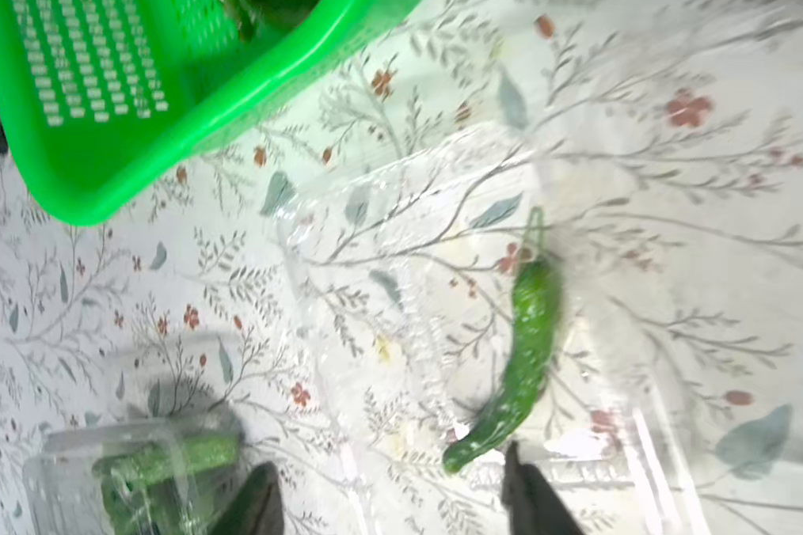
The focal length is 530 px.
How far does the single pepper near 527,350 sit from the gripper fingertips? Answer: around 139 mm
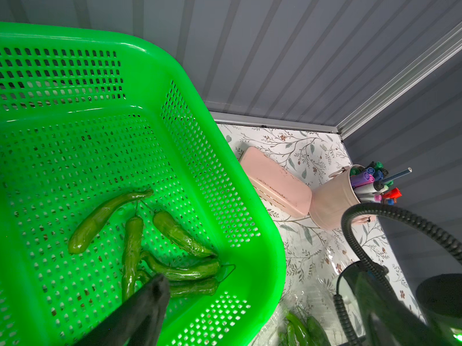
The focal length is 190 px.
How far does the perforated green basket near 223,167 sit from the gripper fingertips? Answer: around 182 mm
